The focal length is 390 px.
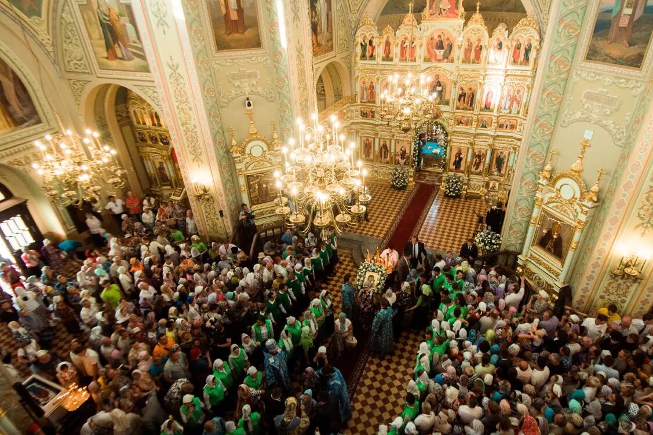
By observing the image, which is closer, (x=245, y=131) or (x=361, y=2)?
(x=245, y=131)

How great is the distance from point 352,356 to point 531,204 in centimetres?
547

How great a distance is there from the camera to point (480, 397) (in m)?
5.68

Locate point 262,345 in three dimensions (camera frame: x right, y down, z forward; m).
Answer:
(-1.20, 2.47, 7.51)

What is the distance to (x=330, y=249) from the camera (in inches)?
411

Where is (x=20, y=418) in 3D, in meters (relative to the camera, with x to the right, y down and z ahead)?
(-4.12, 2.73, 5.49)

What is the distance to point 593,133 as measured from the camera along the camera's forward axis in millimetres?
7442

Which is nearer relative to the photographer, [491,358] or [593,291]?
[491,358]

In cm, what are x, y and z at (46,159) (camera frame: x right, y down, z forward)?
(-593, -121, 880)

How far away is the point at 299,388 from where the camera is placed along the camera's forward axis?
751cm

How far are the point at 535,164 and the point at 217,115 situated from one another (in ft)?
25.9

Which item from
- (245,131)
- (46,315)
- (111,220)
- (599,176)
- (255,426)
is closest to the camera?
(255,426)

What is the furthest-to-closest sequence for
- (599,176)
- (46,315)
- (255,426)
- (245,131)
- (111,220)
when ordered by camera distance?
(111,220), (245,131), (46,315), (599,176), (255,426)

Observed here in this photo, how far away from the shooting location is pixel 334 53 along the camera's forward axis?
14.0 metres

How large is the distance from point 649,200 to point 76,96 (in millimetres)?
14525

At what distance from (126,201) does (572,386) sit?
44.3 ft

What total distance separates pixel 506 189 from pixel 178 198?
1213 centimetres

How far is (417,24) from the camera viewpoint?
540 inches

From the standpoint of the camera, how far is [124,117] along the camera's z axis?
1405cm

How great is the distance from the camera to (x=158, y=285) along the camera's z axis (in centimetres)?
952

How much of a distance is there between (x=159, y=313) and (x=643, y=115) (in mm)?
10044

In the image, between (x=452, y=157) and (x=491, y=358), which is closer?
(x=491, y=358)

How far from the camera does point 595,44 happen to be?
7079 mm
